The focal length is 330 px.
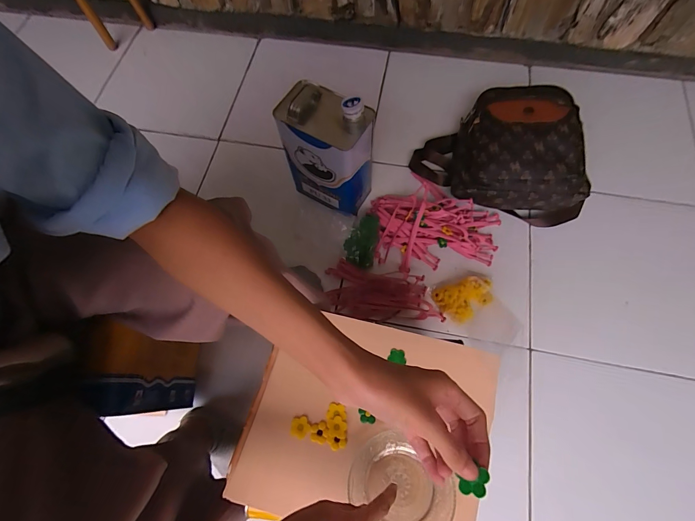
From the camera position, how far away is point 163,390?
0.518 meters

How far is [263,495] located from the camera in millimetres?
375

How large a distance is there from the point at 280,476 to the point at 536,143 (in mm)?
701

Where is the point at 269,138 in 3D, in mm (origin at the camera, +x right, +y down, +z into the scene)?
(-240, -376, 1025)

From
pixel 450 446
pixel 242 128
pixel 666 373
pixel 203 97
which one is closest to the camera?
pixel 450 446

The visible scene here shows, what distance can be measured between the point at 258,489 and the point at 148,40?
1223mm

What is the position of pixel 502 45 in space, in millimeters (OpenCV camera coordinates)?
(408, -567, 872)

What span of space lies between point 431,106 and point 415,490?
975 millimetres

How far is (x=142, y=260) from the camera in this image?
1.054 ft

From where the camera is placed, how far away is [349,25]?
0.897m

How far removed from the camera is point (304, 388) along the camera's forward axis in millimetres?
418

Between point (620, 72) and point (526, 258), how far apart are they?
60.3 centimetres

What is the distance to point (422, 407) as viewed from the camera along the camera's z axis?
0.768 ft

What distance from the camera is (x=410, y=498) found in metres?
0.368

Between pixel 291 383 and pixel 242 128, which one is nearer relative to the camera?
pixel 291 383

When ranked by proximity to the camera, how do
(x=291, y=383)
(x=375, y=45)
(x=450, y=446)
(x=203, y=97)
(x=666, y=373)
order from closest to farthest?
(x=450, y=446)
(x=291, y=383)
(x=666, y=373)
(x=375, y=45)
(x=203, y=97)

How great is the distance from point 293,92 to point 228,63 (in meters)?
0.616

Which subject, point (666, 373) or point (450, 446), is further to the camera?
point (666, 373)

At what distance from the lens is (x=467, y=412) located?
0.259 metres

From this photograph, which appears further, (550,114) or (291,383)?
(550,114)

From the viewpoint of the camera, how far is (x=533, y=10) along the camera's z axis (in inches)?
31.11

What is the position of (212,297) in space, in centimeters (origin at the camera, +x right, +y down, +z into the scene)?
(-11.2, 3.0, 27.4)

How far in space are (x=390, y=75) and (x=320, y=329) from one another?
37.46 inches
